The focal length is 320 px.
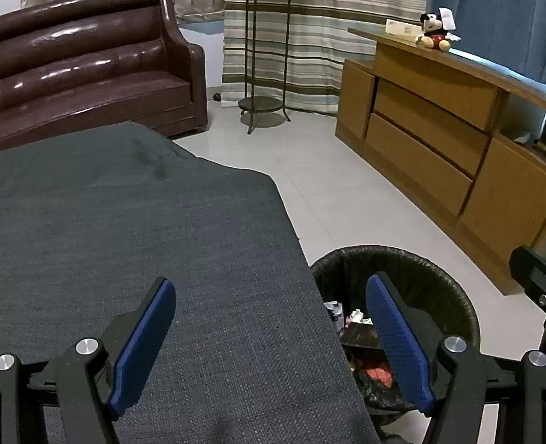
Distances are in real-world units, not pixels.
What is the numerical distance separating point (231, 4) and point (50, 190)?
191.0 cm

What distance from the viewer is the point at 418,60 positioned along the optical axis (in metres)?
0.96

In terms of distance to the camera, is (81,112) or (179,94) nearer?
(81,112)

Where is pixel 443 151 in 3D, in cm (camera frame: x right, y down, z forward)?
(62.9, -24.9, 102.1)

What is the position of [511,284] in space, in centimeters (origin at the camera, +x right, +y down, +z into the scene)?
(80.7, 22.5, 83.7)

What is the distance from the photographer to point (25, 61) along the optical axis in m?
1.25

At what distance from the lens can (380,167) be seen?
1.45 m

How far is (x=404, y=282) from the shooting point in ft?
1.41

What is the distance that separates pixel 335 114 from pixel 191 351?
79.18 inches

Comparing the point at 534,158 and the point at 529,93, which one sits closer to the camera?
the point at 529,93

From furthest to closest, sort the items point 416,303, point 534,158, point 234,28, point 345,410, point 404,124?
point 234,28
point 404,124
point 534,158
point 416,303
point 345,410

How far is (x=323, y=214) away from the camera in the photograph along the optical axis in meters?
1.22

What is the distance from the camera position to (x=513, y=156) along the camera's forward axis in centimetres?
72.9

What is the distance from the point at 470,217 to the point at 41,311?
1179 millimetres

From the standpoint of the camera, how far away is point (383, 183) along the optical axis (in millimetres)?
1397

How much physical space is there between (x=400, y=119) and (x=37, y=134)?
1681 millimetres

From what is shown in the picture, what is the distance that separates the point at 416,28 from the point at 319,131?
85.4 centimetres

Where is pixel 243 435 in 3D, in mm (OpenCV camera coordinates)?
(-16, 120, 148)

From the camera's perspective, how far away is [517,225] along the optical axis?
0.77 metres

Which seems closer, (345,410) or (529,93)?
(345,410)

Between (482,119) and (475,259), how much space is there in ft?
1.66

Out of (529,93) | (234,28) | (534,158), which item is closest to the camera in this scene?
(529,93)

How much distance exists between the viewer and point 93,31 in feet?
4.66
